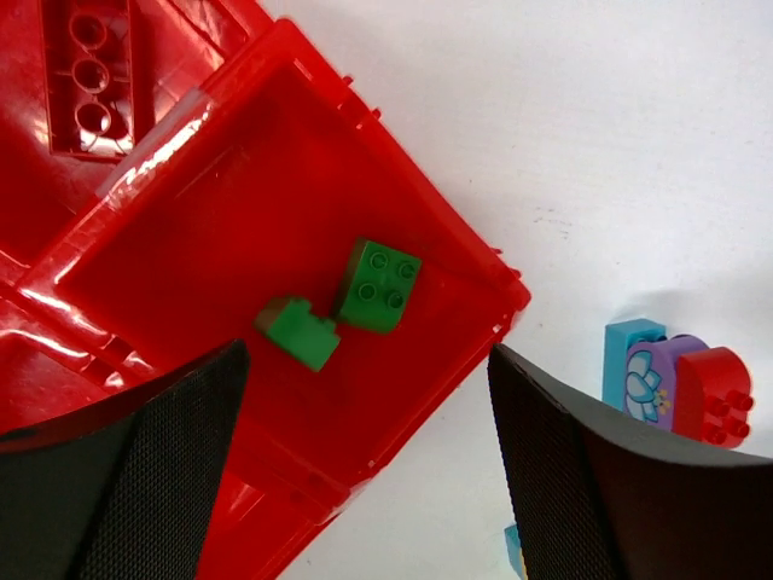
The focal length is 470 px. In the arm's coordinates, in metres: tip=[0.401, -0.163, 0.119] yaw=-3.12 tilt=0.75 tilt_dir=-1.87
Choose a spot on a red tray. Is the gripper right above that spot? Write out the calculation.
Red tray: at (243, 202)
Where the gripper would land: (319, 292)
Error right in the image ≈ -0.036 m
Error up in the image ≈ 0.046 m
Image right, in the arm's axes = (cos(yaw), sin(yaw)) = (cos(-3.12), sin(-3.12)) = (-1.000, -0.022)
Image up, in the arm's axes = (-sin(yaw), cos(yaw)) = (0.022, -1.000)
Move = error right × image right + error up × image up = -0.036 × (-1.000, -0.022) + 0.046 × (0.022, -1.000) = (0.037, -0.045) m
Target = tip + move = (0.401, -0.163) + (0.037, -0.045) = (0.438, -0.208) m
Length of the move = √(0.037² + (-0.045)²) = 0.058 m
Lined up (within 0.02 m)? 0.058 ≥ 0.02, so no
